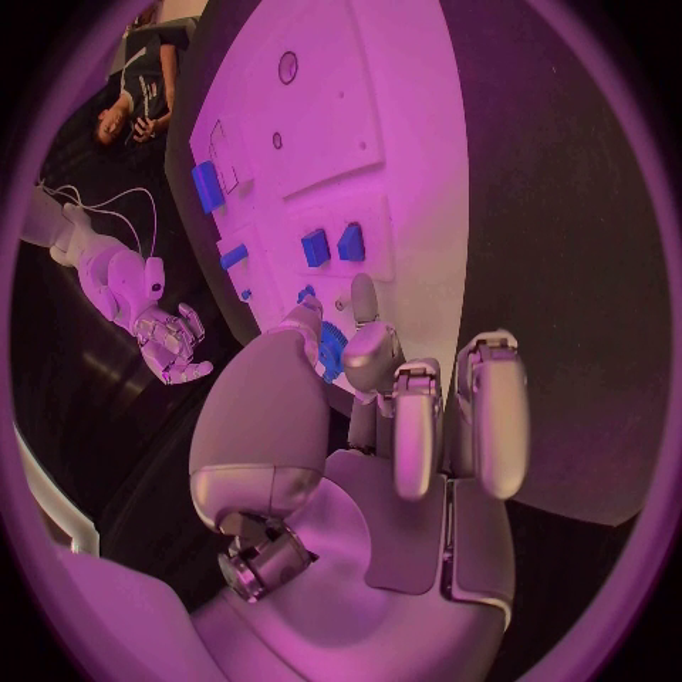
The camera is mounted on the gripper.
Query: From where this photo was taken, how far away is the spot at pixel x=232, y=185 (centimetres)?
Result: Approximately 16.8 cm
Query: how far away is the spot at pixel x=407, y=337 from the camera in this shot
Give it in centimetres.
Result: Approximately 16.8 cm
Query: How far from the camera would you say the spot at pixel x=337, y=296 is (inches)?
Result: Approximately 7.7 in
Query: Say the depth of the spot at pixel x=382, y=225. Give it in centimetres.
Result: Approximately 12.2 cm
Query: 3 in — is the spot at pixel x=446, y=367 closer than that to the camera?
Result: No
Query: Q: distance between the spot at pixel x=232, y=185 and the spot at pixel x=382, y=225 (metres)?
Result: Approximately 0.177 m
